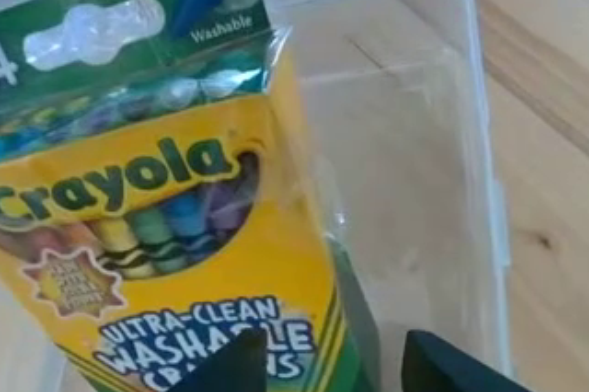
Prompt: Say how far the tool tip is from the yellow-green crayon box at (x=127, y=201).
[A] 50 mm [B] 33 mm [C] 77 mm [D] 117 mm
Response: A

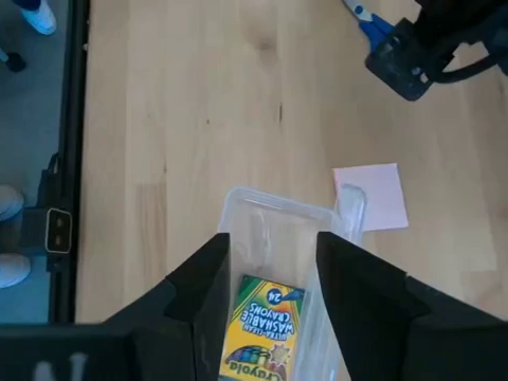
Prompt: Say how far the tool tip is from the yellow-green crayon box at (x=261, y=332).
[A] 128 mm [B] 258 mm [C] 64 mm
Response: B

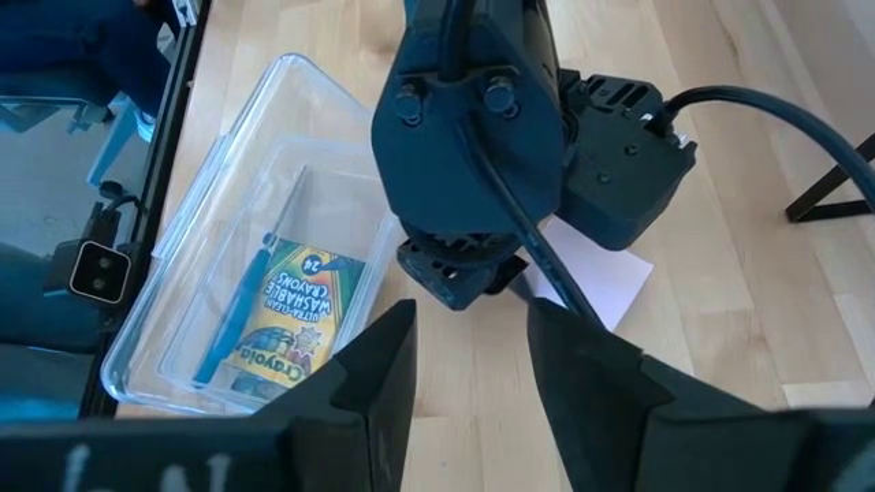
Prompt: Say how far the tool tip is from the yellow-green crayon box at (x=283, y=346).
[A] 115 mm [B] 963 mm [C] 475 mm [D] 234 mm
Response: D

